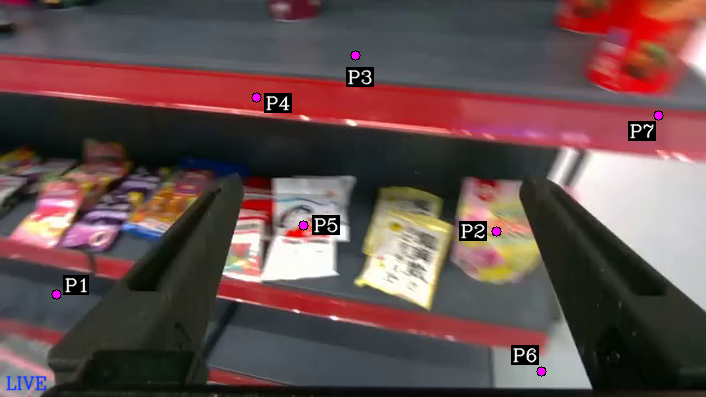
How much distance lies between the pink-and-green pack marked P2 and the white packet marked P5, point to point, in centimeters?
35.0 cm.
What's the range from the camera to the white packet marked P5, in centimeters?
70.9 cm.
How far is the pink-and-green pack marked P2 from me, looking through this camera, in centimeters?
59.5 cm.
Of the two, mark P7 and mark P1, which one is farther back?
Mark P1.
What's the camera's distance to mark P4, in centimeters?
37.1 cm.
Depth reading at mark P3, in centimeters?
38.9 cm.
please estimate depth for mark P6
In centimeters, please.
104.5 cm.
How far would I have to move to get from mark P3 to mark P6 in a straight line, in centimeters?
106.1 cm.
